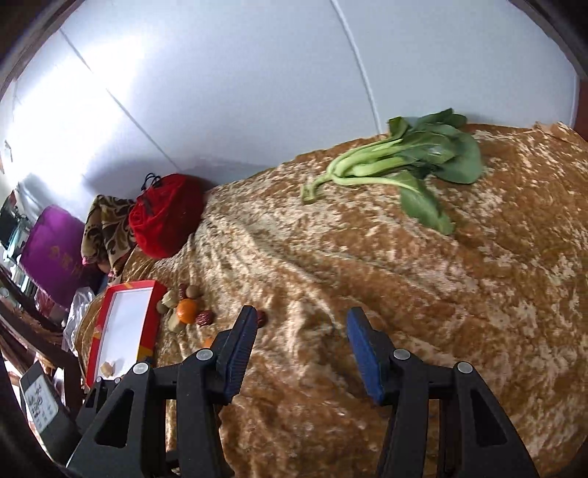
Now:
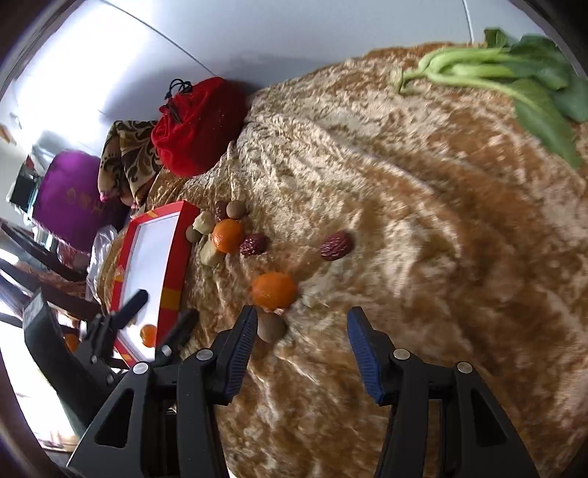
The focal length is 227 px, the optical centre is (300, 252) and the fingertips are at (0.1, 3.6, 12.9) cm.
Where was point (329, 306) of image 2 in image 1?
[252, 359]
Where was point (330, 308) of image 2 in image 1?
[254, 360]
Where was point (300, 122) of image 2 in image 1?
[237, 228]
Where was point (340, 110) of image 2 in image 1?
[266, 217]
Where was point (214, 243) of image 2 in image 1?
[178, 315]
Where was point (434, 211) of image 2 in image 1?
[314, 294]
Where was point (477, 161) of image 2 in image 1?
[355, 251]
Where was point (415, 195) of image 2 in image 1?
[303, 284]
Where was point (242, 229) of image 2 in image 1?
[197, 307]
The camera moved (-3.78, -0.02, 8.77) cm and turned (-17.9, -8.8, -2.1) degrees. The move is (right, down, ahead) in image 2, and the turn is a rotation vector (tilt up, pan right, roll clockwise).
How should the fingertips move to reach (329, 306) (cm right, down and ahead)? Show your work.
Same point in image 1: (252, 359)
Lens distortion: too large to triangulate
Depth by eye ≈ 16.0 cm
Right of the camera = (x - centre x) * depth / focal length = (329 - 300) * 16.0 / 227 = 2.0 cm
Down from the camera = (y - centre y) * depth / focal length = (306 - 252) * 16.0 / 227 = 3.8 cm
From the fingertips = (right, down, depth) - fingertips = (2.0, 3.8, 16.0) - (0.1, 3.6, 12.9) = (1.9, 0.2, 3.1) cm
Would the fingertips close on that exact spot? no
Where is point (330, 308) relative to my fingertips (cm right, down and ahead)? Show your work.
Same point in image 1: (254, 360)
Lens distortion: too large to triangulate
Depth by eye ≈ 15.9 cm
Right of the camera = (x - centre x) * depth / focal length = (330 - 300) * 15.9 / 227 = 2.1 cm
Down from the camera = (y - centre y) * depth / focal length = (308 - 252) * 15.9 / 227 = 3.9 cm
From the fingertips = (right, down, depth) - fingertips = (2.1, 3.9, 15.9) - (0.1, 3.6, 12.9) = (2.0, 0.3, 3.0) cm
Would the fingertips close on that exact spot? no
